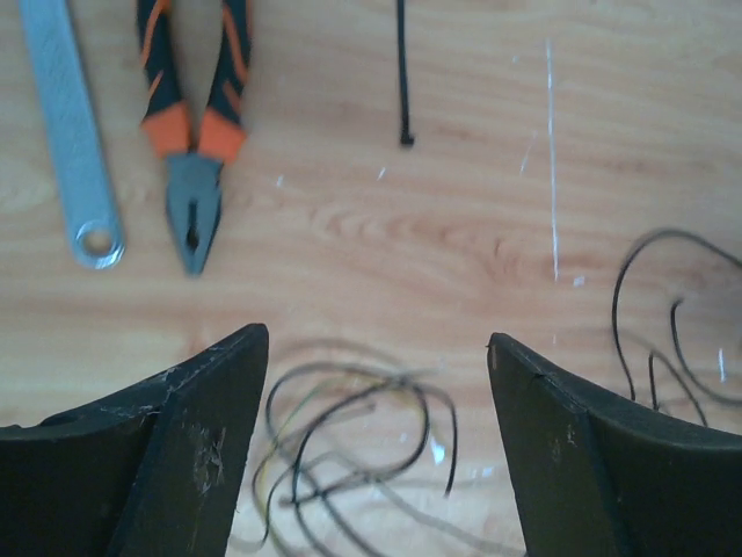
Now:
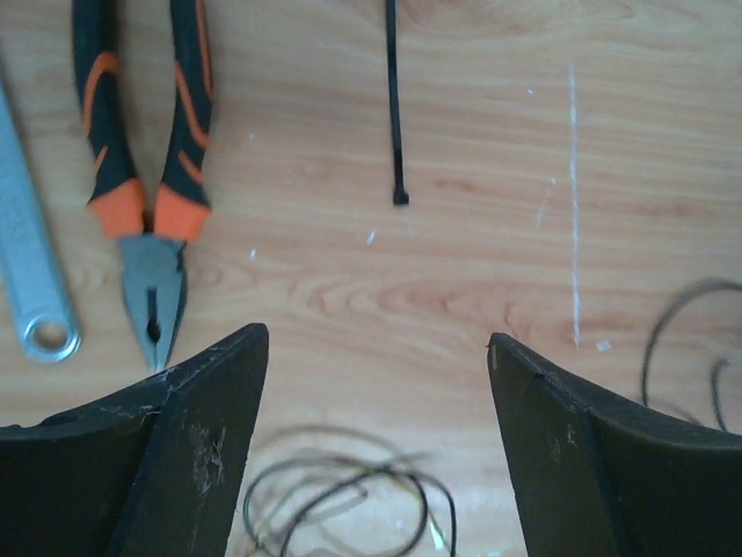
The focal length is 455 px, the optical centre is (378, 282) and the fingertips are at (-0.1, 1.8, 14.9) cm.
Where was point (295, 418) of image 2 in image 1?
[312, 332]
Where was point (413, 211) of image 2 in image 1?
[417, 153]
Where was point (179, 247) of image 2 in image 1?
[217, 168]
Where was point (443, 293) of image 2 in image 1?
[442, 226]
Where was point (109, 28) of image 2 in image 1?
out of view
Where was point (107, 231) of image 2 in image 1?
[155, 149]
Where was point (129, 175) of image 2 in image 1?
[179, 99]
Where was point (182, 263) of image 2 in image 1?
[219, 183]
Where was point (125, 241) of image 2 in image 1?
[171, 159]
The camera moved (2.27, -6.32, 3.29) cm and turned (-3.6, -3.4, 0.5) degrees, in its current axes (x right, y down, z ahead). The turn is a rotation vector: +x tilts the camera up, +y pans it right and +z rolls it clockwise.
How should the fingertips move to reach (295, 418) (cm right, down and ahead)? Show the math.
In image 1: (312, 332)
Lens distortion: small
With the camera's turn undone = (312, 332) rotated by (3.6, 3.4, -0.5) degrees = (340, 303)
Parallax in y = 303 - 418 = -115 px
Pixels from centre = 303 - 282 = 21 px
Depth = (focal length * move down - pixels from centre * move ahead) / parallax = (455 * (-6.32) - 21 * 3.29) / (-115) = (-2875.6 - 69.09) / (-115) = -2944.69 / (-115) = 25.6 cm
Right of the camera = (x - centre x) * depth / focal length = (295 - 378) * 25.6 / 455 = -4.7 cm
Down from the camera = (y - centre y) * depth / focal length = (418 - 282) * 25.6 / 455 = 7.7 cm
Offset = (right, down, depth) - fingertips = (-4.7, 7.7, 25.6) - (-0.1, 1.8, 14.9) = (-4.6, 5.9, 10.7) cm
Between the fingers? no
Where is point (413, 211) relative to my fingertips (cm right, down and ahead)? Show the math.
In image 1: (417, 153)
Lens distortion: small
With the camera's turn undone = (417, 153) rotated by (3.6, 3.4, -0.5) degrees = (444, 120)
Parallax in y = 120 - 211 = -91 px
Pixels from centre = 120 - 282 = -162 px
Depth = (focal length * move down - pixels from centre * move ahead) / parallax = (455 * (-6.32) - (-162) * 3.29) / (-91) = (-2875.6 - (-532.98)) / (-91) = -2342.62 / (-91) = 25.7 cm
Right of the camera = (x - centre x) * depth / focal length = (413 - 378) * 25.7 / 455 = 2.0 cm
Down from the camera = (y - centre y) * depth / focal length = (211 - 282) * 25.7 / 455 = -4.0 cm
Offset = (right, down, depth) - fingertips = (2.0, -4.0, 25.7) - (-0.1, 1.8, 14.9) = (2.1, -5.8, 10.8) cm
Between the fingers? no
